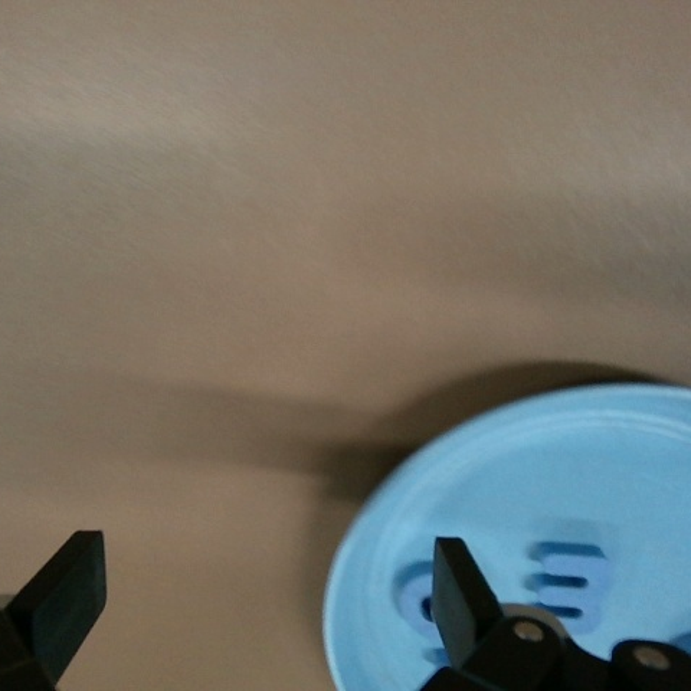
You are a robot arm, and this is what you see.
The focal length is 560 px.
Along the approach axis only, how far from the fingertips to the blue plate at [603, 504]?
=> In the pointing direction, the distance still to close between the jaws and the blue plate at [603, 504] is 64 millimetres.
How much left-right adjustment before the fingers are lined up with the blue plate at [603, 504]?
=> The left/right gap between the gripper fingers and the blue plate at [603, 504] measures 133 millimetres right.
